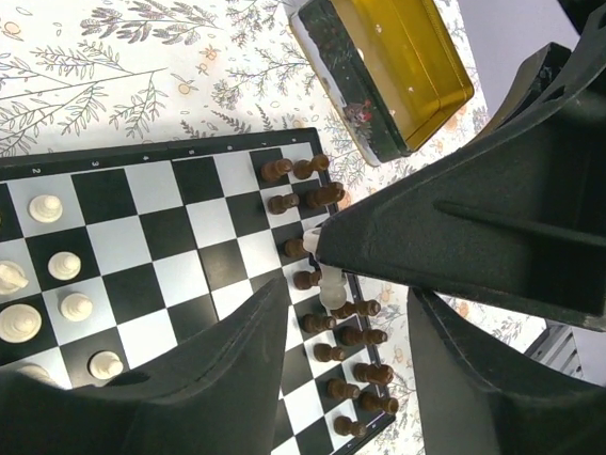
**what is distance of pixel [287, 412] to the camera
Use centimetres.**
Approximately 35.1 cm.

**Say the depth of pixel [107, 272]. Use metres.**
Approximately 0.292 m.

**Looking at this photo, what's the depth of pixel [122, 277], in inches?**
Approximately 11.7 in.

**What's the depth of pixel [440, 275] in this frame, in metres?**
Approximately 0.125 m.

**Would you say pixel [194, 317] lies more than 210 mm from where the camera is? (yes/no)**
Yes.

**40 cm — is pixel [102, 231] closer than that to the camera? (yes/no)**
Yes.

